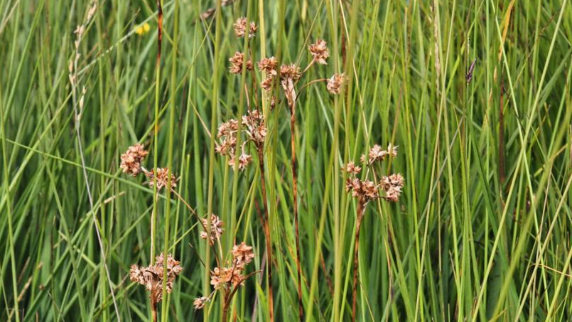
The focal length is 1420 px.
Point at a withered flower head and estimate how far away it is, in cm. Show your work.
Pixel: (370, 185)
Endpoints: (358, 213), (396, 146)
Span in pixels = √((396 - 358)² + (213 - 146)²) = 77 px
Actual span ≈ 4.1 cm
Depth = focal length × actual span / span in pixels = 1420 × 4.1 / 77 = 75.6 cm
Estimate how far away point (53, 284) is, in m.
1.006
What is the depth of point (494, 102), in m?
0.984
